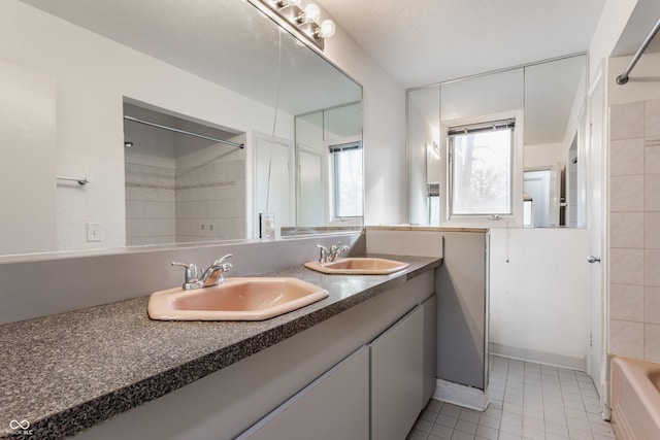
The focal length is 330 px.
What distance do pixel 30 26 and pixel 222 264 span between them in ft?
2.65

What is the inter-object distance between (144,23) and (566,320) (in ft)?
10.1

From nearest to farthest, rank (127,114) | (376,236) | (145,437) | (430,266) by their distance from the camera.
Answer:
(145,437) < (127,114) < (430,266) < (376,236)

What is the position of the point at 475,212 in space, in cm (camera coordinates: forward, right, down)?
(283, 126, -6)

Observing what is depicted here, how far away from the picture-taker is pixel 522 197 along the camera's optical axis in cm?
259

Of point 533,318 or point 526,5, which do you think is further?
point 533,318

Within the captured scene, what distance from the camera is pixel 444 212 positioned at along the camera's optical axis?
2.95m

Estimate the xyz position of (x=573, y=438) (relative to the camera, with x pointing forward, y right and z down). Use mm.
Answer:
(1690, 1256, 1126)

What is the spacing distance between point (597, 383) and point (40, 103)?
3.07 metres

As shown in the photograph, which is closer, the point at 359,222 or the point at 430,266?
the point at 430,266

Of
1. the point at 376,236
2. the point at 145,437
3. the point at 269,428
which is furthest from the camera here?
the point at 376,236

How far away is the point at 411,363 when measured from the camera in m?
1.62

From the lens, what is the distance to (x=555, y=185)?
249 centimetres

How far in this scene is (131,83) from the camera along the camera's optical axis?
105 cm

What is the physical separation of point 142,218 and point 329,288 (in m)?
0.67

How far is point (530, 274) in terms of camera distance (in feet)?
8.38

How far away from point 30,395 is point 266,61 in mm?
1577

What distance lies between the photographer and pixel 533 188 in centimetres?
255

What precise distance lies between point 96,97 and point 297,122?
103 cm

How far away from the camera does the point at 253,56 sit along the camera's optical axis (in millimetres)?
1565

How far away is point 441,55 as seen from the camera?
2527 mm

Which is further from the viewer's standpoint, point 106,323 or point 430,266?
point 430,266

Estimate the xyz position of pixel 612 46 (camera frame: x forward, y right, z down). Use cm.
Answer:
(176, 151, -93)
